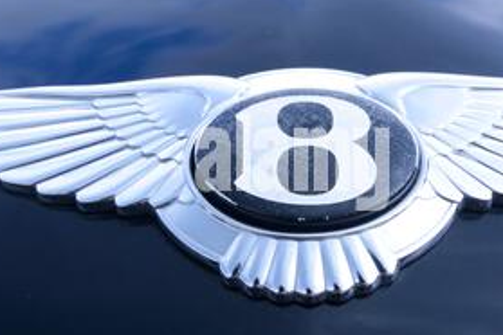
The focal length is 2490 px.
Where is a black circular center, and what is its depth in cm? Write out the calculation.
Location: (305, 161)
Edges: (192, 162), (419, 159)
Size in pixels = √((419 − 192)² + (162 − 159)²) = 227 px
Actual size ≈ 6.4 cm
Depth = focal length × actual size / size in pixels = 2490 × 6.4 / 227 = 70.2 cm
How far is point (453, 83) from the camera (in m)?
0.759
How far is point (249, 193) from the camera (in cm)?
68.9
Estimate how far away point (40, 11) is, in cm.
81.6
